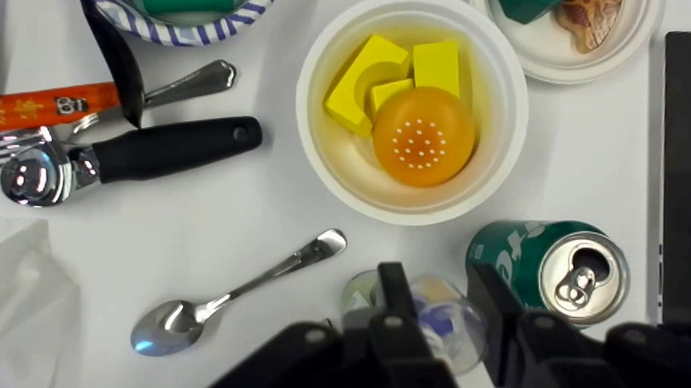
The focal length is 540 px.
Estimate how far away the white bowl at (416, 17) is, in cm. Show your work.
Actual size ≈ 15.6 cm
Opposite edges: (300, 137), (524, 78)
Size in the image = √((524 - 300)² + (137 - 78)²) = 232 px
Depth = focal length · actual size / size in the image = 540 · 15.6 / 232 = 36.3 cm
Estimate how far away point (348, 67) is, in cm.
38.1
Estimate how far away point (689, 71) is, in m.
0.42
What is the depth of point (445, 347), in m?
0.15
